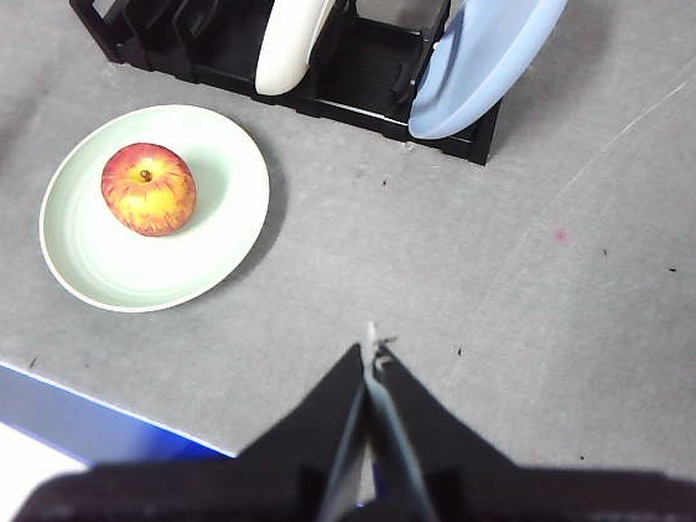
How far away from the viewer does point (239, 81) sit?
53.4 centimetres

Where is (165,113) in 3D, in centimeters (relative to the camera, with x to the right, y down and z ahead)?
(-16.8, -13.6, 52.2)

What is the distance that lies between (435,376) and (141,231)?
0.263 meters

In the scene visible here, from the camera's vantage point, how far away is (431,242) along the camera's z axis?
0.476 meters

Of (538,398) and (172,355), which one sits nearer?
(538,398)

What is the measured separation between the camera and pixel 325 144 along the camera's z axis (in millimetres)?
523

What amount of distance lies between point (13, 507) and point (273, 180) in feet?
1.065

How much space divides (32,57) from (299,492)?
669 millimetres

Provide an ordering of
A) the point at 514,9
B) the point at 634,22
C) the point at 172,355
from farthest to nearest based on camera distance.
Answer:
1. the point at 634,22
2. the point at 172,355
3. the point at 514,9

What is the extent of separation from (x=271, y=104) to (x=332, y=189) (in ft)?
0.369

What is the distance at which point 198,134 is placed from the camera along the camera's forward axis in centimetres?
52.4

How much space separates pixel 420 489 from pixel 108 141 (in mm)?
520

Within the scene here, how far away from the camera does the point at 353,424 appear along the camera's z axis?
0.103 metres

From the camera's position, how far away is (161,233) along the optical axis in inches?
18.46

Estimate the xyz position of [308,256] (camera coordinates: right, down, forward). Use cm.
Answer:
(-3.4, -0.4, 48.2)

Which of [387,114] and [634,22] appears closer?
[387,114]

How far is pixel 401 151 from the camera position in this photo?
20.16 inches

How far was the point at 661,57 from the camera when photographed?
52.0 centimetres

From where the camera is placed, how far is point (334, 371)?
11.3 centimetres

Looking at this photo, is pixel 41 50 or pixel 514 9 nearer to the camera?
pixel 514 9

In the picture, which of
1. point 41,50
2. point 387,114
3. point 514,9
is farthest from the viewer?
point 41,50

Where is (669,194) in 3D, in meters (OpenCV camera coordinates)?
(0.275, -0.057, 0.469)

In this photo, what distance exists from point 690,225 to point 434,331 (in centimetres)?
23.4
